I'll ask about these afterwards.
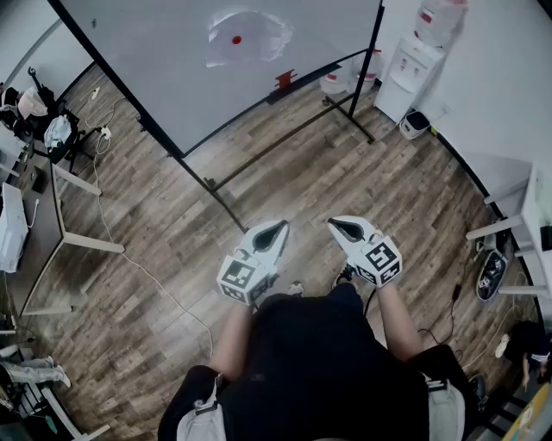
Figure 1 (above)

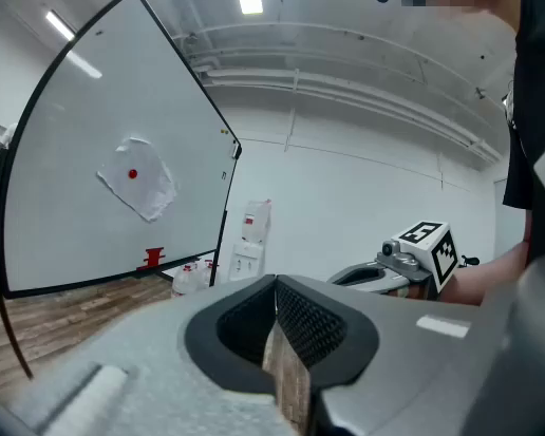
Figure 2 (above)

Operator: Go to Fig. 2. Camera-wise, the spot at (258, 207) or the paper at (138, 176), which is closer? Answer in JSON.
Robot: {"estimate": "paper at (138, 176)"}
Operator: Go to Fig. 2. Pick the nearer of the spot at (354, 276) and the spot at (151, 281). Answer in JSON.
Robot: {"estimate": "spot at (354, 276)"}
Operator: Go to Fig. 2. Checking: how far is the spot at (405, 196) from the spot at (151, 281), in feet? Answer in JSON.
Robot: {"estimate_ft": 11.8}
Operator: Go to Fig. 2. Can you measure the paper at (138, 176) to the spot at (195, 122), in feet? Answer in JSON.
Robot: {"estimate_ft": 1.3}
